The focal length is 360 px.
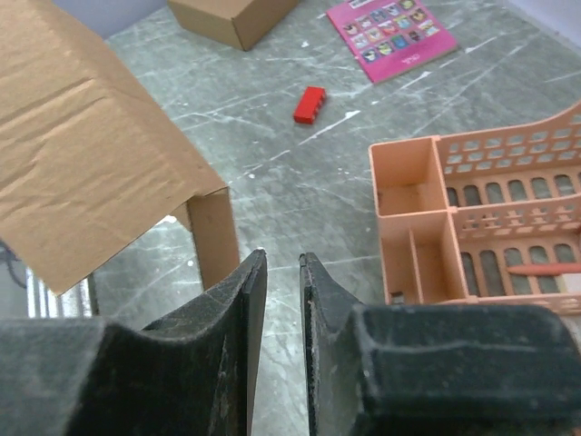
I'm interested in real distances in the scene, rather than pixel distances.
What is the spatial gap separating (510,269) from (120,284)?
0.461m

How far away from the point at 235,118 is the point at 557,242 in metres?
0.444

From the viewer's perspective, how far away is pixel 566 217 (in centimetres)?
32.7

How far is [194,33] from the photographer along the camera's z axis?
67.7 cm

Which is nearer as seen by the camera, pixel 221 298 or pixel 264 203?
pixel 221 298

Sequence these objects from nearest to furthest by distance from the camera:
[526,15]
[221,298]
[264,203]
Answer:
[221,298]
[264,203]
[526,15]

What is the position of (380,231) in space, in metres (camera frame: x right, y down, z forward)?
(0.082, 0.015, 0.351)

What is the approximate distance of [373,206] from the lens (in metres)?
0.431

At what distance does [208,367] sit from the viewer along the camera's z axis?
67 mm

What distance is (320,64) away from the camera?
0.559 metres

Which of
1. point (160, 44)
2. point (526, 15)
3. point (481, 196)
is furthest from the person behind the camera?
point (160, 44)

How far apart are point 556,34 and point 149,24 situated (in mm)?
721

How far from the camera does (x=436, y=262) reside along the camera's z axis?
0.375 metres

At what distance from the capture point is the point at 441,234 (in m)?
0.355

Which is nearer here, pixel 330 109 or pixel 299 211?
pixel 299 211

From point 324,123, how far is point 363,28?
0.624 feet

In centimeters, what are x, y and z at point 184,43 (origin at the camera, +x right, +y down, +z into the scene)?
(-21.3, -32.6, 67.1)

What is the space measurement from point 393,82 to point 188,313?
0.503 meters

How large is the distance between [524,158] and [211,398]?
0.417m

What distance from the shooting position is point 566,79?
445mm

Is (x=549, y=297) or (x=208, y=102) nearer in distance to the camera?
(x=549, y=297)

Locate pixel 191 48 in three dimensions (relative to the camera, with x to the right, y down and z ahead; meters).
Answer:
(-0.197, -0.310, 0.659)

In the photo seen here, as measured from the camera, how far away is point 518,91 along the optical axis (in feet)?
1.489
